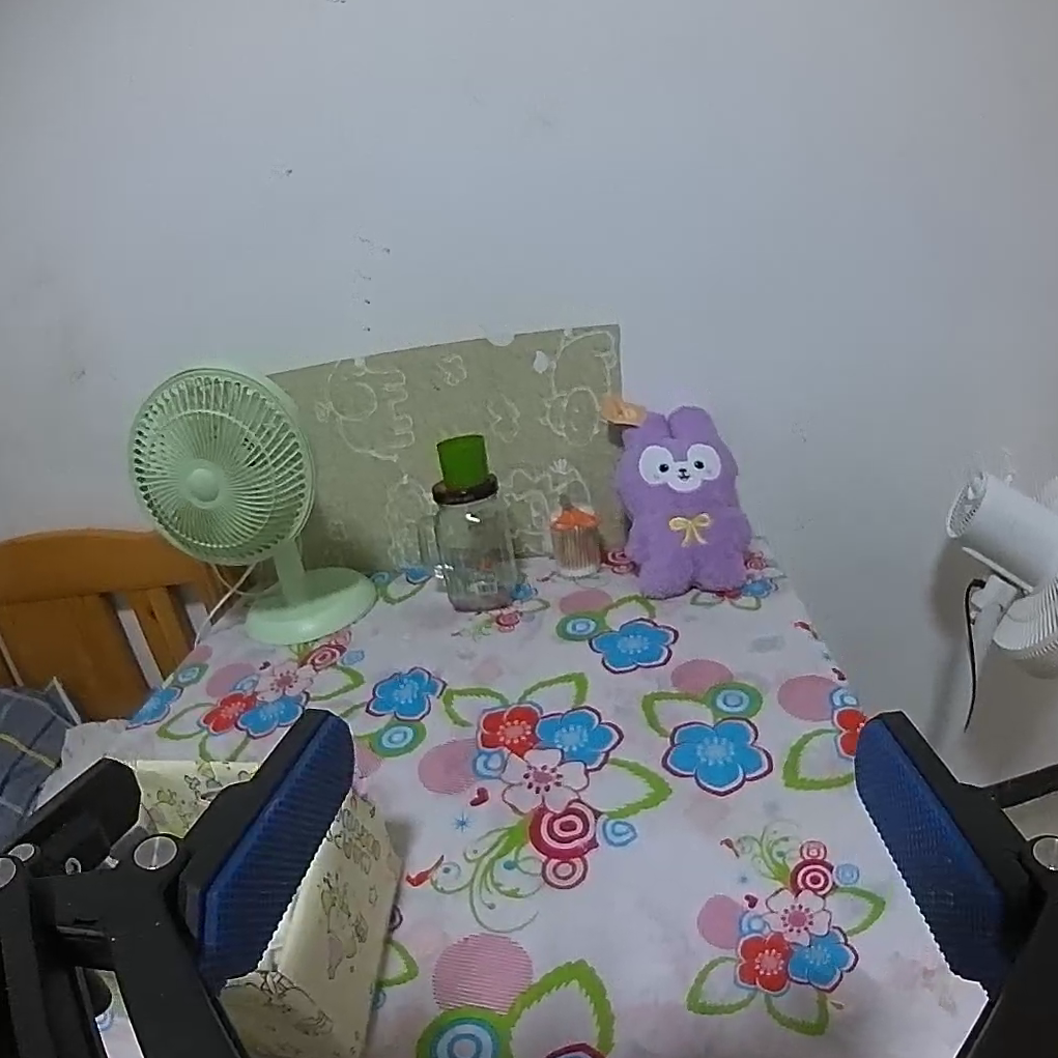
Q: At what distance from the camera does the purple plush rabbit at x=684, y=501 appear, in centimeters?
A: roughly 68.5 cm
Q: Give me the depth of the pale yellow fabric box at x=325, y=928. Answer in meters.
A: roughly 0.242 m
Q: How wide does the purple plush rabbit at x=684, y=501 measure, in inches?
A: roughly 5.1 in
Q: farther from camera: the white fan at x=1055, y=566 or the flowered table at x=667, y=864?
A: the white fan
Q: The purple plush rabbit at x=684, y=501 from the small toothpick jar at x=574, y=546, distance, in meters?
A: roughly 0.144 m
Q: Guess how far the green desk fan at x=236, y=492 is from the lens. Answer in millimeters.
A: roughly 555 mm
